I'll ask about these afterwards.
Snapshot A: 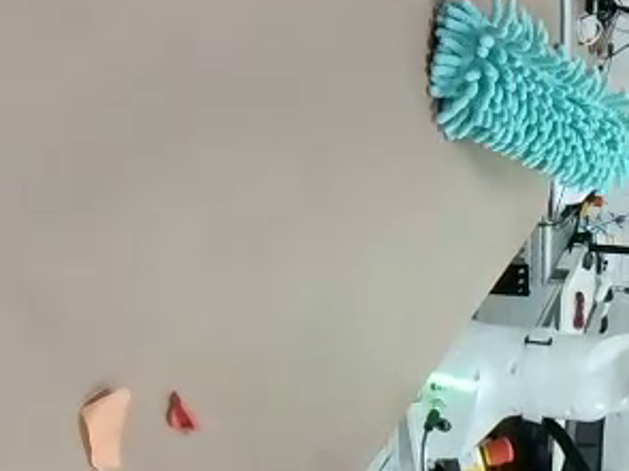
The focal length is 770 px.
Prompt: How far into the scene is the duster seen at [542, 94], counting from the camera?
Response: Roughly 594 mm

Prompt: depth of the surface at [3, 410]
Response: Roughly 205 mm

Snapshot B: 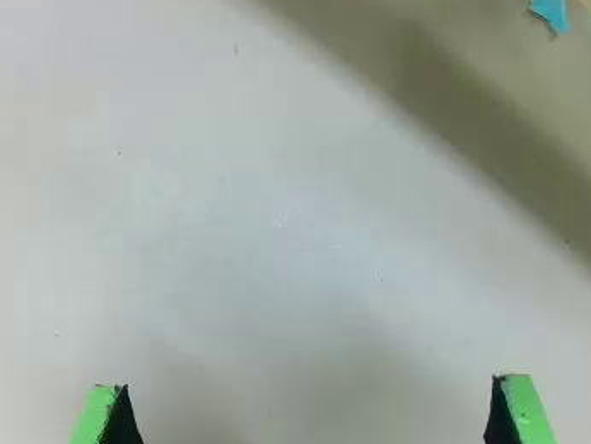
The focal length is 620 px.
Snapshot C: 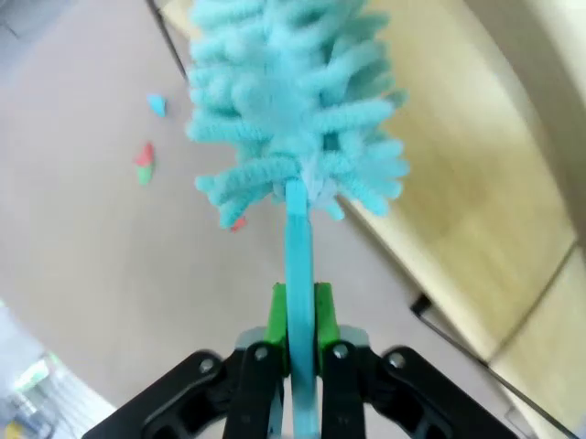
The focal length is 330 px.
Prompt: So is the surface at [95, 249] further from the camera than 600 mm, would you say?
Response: No

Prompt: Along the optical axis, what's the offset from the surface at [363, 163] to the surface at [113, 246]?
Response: Roughly 239 mm

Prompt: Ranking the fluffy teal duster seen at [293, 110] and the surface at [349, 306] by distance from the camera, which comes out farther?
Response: The surface at [349, 306]

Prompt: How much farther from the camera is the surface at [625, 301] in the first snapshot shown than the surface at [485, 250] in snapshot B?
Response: 3315 mm

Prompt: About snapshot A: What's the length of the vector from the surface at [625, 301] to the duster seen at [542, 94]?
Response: Roughly 3289 mm

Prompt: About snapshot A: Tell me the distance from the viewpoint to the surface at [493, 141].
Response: Roughly 596 mm

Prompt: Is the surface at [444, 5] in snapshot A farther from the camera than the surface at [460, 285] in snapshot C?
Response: Yes

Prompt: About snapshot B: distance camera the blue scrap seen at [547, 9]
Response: Roughly 268 mm

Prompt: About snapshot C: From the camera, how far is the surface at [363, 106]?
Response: Roughly 92 mm

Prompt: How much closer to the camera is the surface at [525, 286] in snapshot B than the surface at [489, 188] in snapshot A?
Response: 443 mm

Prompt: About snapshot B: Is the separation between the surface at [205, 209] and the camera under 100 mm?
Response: No

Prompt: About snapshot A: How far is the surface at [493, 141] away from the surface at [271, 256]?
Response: Roughly 311 mm

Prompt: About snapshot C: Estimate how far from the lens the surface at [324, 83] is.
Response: Roughly 92 mm

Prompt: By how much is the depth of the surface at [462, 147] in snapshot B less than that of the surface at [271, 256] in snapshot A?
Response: 88 mm

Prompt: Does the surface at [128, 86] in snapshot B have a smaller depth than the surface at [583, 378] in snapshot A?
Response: Yes

